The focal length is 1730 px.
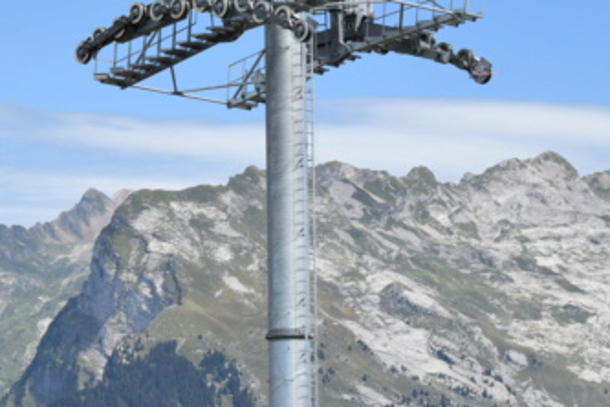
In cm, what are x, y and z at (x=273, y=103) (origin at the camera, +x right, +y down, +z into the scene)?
(-102, -325, 5620)

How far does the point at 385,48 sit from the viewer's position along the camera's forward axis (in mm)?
60613

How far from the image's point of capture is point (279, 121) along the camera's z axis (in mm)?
55827

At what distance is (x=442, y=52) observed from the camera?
63.3 metres

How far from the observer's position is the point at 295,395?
2168 inches

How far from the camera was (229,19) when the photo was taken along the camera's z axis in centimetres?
5782

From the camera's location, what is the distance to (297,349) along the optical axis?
181 ft

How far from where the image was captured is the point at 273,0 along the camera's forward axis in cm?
5700

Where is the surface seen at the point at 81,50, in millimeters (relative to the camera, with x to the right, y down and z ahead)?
(-8175, -5598, 63042)

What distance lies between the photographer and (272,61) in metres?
56.6

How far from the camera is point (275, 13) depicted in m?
56.1

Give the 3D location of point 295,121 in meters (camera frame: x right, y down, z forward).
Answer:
(-0.30, -2.63, 55.75)
